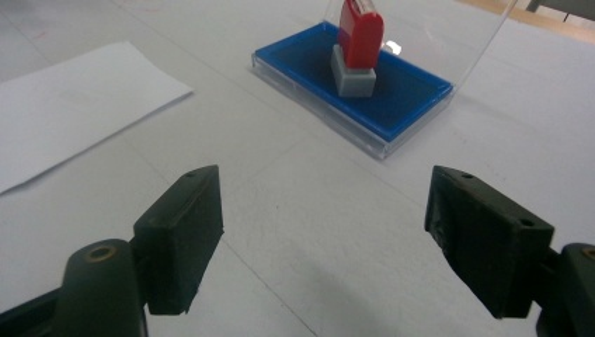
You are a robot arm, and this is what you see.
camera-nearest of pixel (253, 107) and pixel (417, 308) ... pixel (417, 308)
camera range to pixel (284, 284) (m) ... 0.146
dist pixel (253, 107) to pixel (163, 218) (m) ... 0.166
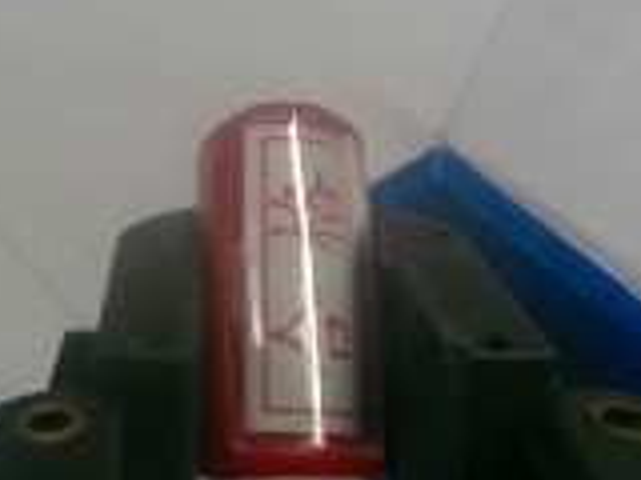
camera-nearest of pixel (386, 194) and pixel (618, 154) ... pixel (386, 194)
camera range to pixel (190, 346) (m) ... 0.077
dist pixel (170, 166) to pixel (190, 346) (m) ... 0.191
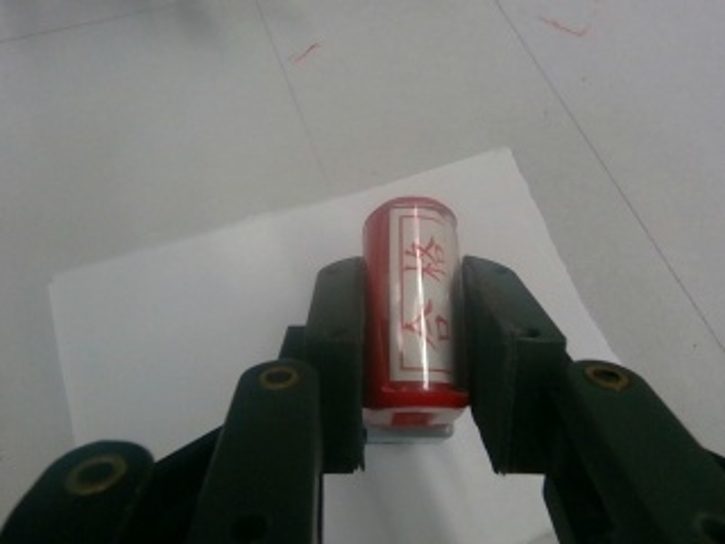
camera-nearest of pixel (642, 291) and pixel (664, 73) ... pixel (642, 291)
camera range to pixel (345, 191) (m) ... 0.161
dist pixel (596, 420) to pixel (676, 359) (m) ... 0.100
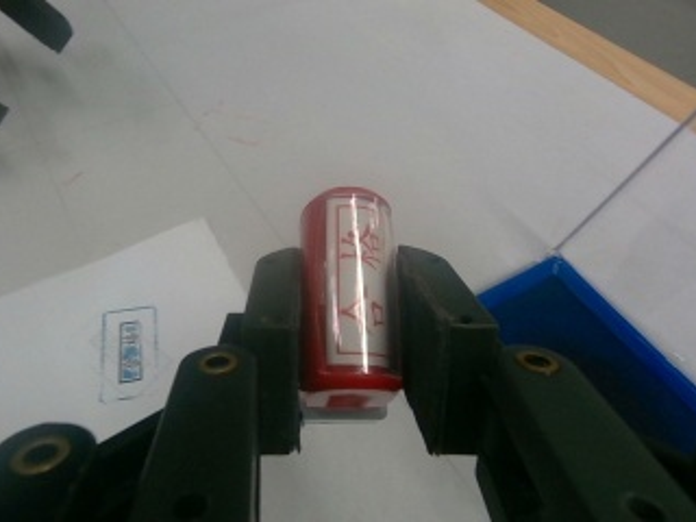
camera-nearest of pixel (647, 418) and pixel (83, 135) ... pixel (647, 418)
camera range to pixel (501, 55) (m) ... 0.388
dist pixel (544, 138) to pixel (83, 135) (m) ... 0.299
